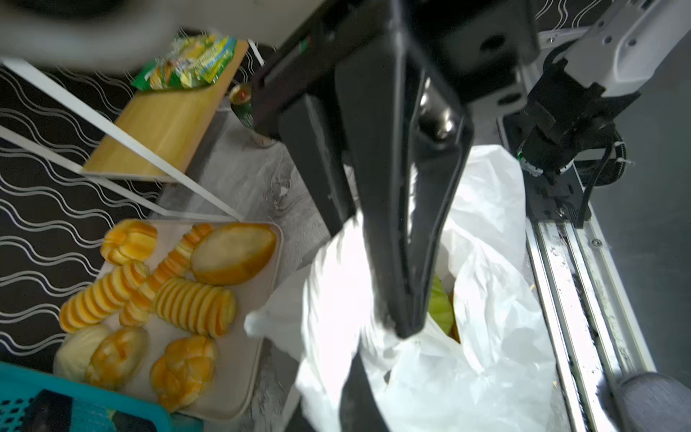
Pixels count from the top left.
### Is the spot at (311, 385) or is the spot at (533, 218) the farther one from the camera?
the spot at (533, 218)

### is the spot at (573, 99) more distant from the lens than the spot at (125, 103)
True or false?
false

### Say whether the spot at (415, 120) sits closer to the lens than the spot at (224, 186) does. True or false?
true

